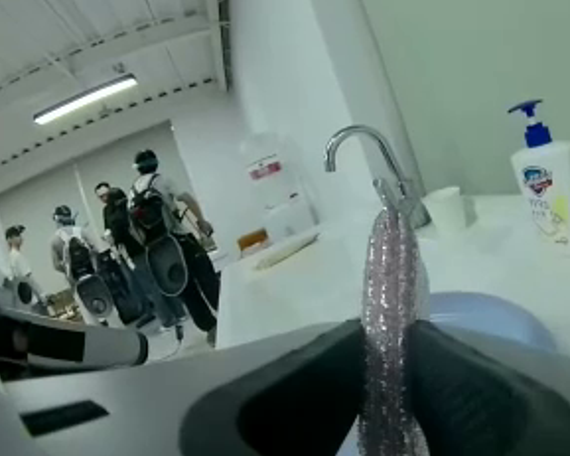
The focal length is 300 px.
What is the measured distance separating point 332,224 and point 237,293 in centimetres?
41.3

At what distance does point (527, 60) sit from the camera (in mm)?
349

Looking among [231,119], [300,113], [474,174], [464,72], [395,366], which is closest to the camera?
[395,366]

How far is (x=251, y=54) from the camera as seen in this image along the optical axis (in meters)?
1.971

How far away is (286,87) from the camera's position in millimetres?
1375

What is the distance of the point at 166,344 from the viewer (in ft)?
9.789

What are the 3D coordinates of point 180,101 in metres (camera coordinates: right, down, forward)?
(-1.590, -1.738, 4.230)

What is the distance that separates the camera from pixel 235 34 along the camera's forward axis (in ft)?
8.008

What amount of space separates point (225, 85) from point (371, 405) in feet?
14.608

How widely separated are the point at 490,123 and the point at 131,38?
3.348m

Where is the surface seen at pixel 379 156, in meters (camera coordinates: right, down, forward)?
(0.277, -0.212, 0.848)

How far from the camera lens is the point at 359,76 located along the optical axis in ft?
2.673

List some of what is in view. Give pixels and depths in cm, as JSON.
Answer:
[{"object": "scrubber", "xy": [389, 340], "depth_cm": 9.9}]

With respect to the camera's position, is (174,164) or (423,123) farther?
(174,164)

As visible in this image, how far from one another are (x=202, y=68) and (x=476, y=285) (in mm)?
4512

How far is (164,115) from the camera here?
13.952 feet

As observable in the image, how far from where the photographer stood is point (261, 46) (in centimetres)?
160.4

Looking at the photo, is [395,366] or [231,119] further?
[231,119]
